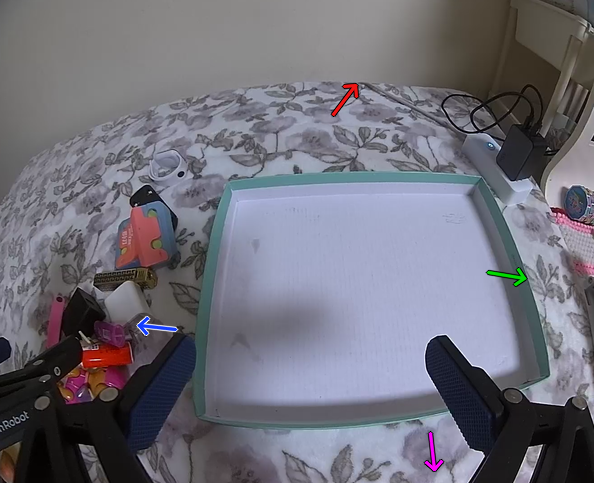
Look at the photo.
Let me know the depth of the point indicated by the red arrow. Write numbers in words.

Forty-six centimetres

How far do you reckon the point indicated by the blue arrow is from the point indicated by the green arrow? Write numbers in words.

Thirty-seven centimetres

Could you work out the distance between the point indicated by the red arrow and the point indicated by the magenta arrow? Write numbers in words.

Fifty-seven centimetres

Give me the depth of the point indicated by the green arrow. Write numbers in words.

Twenty centimetres

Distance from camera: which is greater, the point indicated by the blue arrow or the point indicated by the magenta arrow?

The point indicated by the blue arrow

